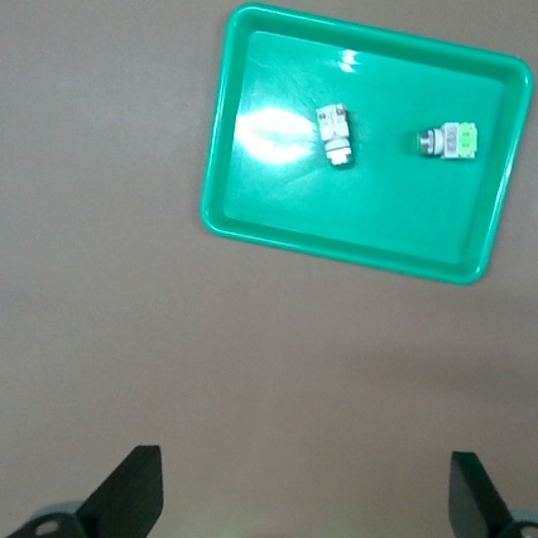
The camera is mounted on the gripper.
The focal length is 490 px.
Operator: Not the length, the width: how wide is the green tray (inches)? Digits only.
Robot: 13.2
